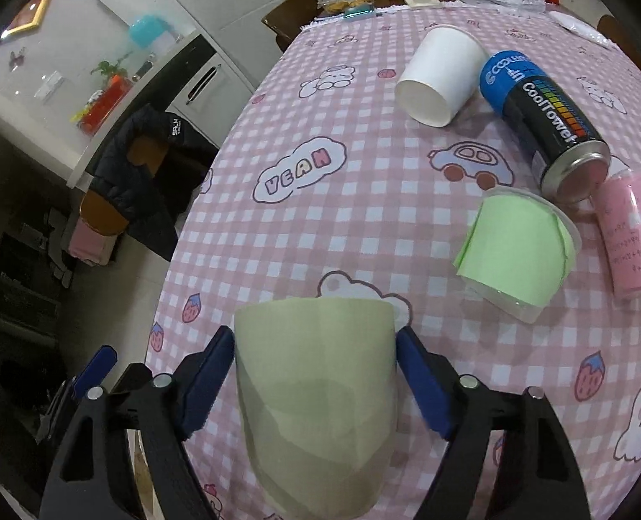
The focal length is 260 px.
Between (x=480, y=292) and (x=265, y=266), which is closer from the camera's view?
(x=480, y=292)

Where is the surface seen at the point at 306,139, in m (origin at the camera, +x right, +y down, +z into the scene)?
(-0.014, -0.123, 0.244)

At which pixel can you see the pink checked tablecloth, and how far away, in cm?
(298,241), 20.1 cm

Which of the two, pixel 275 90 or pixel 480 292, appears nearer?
pixel 480 292

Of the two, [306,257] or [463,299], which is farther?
[306,257]

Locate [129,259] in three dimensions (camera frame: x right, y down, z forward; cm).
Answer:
(-169.3, -1.2, 184.8)

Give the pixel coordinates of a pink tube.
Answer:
[624, 237]

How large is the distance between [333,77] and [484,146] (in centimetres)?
21.8

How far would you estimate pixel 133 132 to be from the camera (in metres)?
0.592

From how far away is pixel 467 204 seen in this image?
15.5 centimetres

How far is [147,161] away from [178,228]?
28.8 cm

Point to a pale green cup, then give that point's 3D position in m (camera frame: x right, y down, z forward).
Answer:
(315, 392), at (-0.001, 0.047, 0.084)

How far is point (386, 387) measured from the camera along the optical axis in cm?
9.6

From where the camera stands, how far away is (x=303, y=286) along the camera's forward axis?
18.5 cm

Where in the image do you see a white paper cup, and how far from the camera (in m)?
(440,82), 0.144 m

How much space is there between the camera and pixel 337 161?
216mm

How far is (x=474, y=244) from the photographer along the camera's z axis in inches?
4.32

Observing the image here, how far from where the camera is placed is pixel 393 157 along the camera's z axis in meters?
0.194

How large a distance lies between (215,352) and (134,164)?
846 millimetres

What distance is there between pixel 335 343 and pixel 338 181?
15.2 cm

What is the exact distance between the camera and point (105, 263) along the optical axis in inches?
73.90
